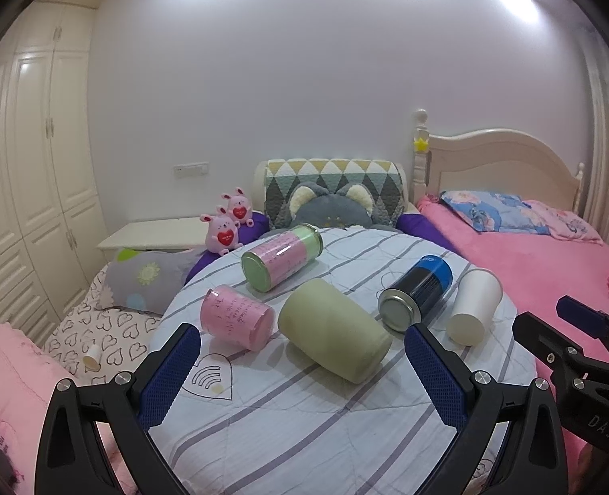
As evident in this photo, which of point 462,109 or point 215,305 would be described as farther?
point 462,109

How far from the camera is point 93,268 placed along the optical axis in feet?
4.49

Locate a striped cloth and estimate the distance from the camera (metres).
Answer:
(306, 423), 0.181 metres

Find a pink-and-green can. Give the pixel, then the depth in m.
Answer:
(281, 257), 0.362 m

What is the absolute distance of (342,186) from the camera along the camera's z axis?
1112 millimetres

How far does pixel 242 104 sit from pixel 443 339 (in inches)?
52.29

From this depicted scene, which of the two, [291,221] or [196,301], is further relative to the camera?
[291,221]

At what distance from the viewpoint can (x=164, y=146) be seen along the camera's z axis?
124.5 cm

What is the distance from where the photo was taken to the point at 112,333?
77.9 centimetres

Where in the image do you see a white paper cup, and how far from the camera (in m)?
(474, 306), 0.232 m

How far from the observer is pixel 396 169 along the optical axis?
44.70 inches

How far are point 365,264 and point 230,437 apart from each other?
346 mm

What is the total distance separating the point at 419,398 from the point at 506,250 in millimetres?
894

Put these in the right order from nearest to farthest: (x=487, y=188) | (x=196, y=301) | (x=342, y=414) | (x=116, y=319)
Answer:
(x=342, y=414) < (x=196, y=301) < (x=116, y=319) < (x=487, y=188)

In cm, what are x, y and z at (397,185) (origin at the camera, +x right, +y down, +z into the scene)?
(44.4, -29.5, 110.0)

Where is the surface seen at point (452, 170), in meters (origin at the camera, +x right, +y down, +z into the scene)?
(0.829, -0.436, 1.161)

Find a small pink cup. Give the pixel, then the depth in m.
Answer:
(236,322), 0.244 m

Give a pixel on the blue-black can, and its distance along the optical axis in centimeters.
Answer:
(417, 297), 26.5 centimeters

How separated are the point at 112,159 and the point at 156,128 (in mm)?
463

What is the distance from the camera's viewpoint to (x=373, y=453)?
0.485 ft

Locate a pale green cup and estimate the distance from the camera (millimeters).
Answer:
(333, 330), 218 millimeters

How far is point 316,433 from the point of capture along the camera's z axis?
0.17m

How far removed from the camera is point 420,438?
153mm
